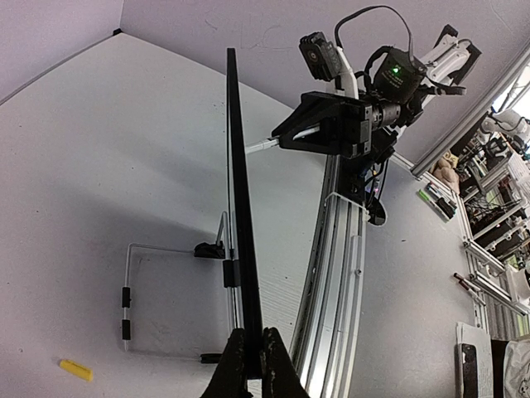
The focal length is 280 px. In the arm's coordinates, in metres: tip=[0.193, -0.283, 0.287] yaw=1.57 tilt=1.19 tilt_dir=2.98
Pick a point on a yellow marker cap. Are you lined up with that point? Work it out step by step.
Yellow marker cap: pixel (69, 365)
Going straight down, the gripper lands at: (176, 373)
Gap right in the picture ≈ -0.136 m
Gap up in the picture ≈ -0.019 m, ignoring height (the point only appears above the landing spot because of the viewpoint)
Picture right, in the arm's axes = (cos(yaw), sin(yaw)) = (cos(1.57), sin(1.57)) = (0.001, 1.000)
Picture up, in the arm's axes = (-sin(yaw), cos(yaw)) = (-1.000, 0.001)
Move = gap right × picture right + gap up × picture up = -0.136 × (0.001, 1.000) + (-0.019) × (-1.000, 0.001) = (0.019, -0.136) m
Target = tip + move = (0.193, -0.283) + (0.019, -0.136) = (0.212, -0.419) m
Length of the move = √(0.019² + (-0.136)²) = 0.137 m
Lined up (within 0.02 m)? 0.137 ≥ 0.02, so no
